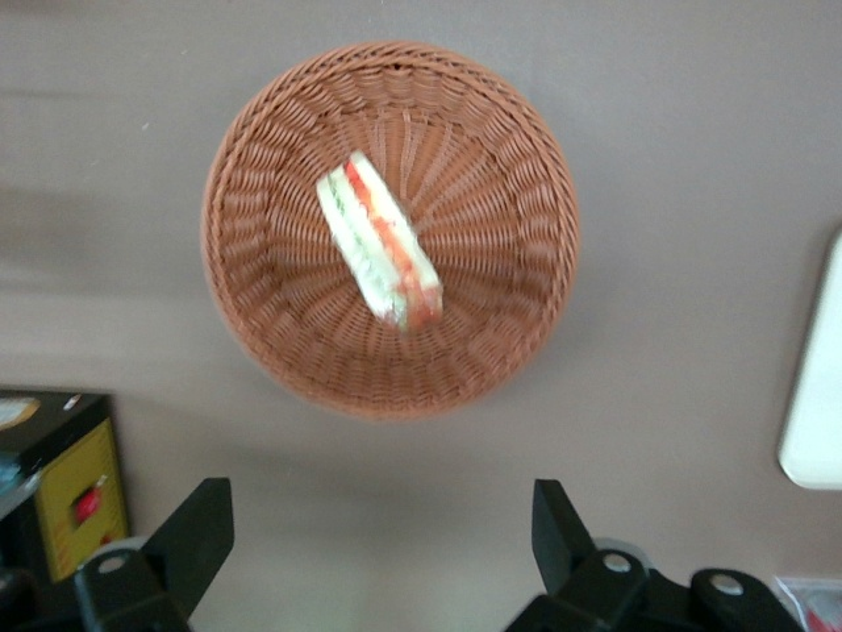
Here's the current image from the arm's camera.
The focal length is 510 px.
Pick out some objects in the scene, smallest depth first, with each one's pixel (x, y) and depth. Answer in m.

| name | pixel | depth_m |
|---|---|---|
| wrapped sandwich | [387, 262] | 0.351 |
| brown wicker basket | [486, 187] | 0.426 |
| black and yellow box | [62, 499] | 0.429 |

